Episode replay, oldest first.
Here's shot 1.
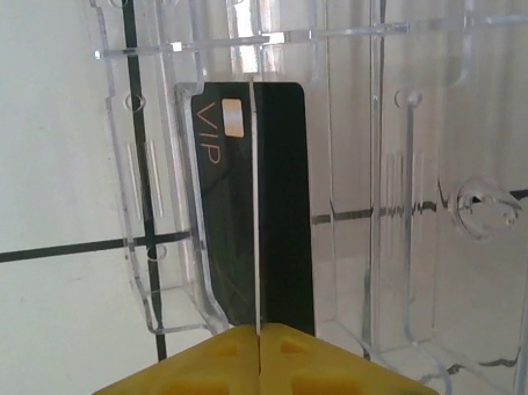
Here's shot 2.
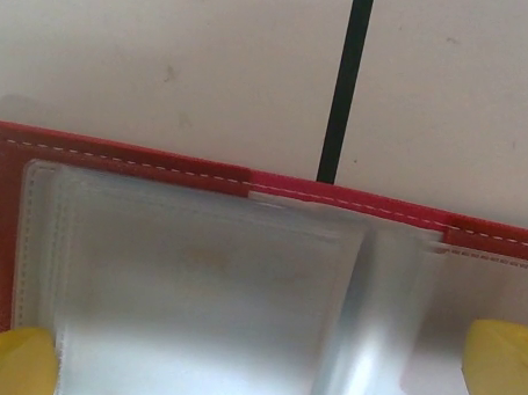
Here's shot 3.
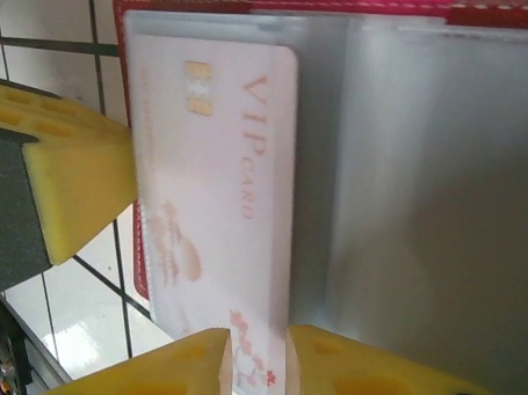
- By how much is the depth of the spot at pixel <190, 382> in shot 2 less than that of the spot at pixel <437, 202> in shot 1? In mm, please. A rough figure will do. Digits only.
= 120
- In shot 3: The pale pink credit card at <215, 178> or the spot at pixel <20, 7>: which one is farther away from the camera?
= spot at pixel <20, 7>
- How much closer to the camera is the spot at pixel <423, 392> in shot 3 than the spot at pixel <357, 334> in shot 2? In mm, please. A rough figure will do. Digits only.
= 39
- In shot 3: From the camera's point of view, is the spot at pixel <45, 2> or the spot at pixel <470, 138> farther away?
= spot at pixel <45, 2>
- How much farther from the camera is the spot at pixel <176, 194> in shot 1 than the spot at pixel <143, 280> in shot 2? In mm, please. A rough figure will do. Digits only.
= 91
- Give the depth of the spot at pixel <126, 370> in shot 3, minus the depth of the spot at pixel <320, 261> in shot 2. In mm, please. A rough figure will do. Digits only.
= -24
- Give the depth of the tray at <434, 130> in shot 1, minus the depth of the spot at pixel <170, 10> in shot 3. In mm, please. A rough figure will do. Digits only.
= 91
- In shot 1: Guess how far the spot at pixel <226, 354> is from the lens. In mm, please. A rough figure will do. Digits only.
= 78
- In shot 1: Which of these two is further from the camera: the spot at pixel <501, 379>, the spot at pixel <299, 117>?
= spot at pixel <501, 379>
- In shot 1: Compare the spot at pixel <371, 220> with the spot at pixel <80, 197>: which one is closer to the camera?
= spot at pixel <80, 197>
